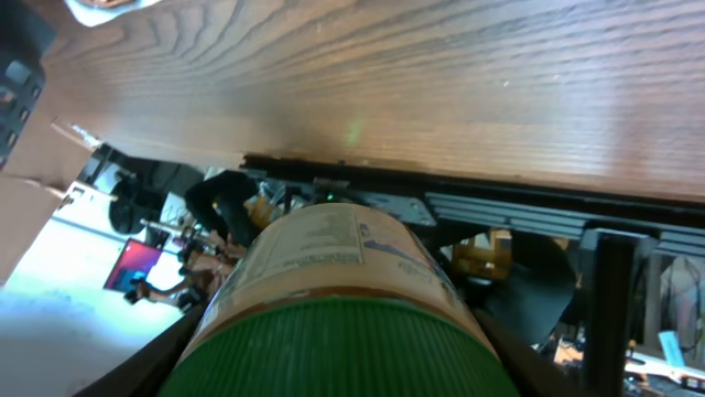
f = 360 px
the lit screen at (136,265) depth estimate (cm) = 271.3
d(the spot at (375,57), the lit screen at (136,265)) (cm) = 305.4
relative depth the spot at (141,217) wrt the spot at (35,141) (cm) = 280.1
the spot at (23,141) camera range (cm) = 60.2
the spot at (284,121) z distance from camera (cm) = 33.7
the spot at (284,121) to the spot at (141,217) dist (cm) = 365.1
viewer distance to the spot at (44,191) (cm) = 63.0
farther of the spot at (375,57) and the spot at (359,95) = spot at (359,95)
